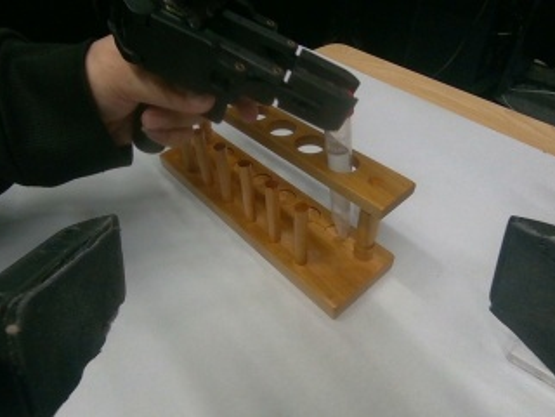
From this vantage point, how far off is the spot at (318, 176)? About 10.0 inches.
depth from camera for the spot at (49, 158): About 9.9 inches.
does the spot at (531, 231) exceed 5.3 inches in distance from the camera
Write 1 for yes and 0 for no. 0
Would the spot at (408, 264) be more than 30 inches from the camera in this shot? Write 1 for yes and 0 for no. 0
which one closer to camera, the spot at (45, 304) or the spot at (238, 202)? The spot at (45, 304).
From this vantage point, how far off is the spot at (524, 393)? About 9.0 inches.
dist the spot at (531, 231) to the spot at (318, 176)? About 7.1 inches.
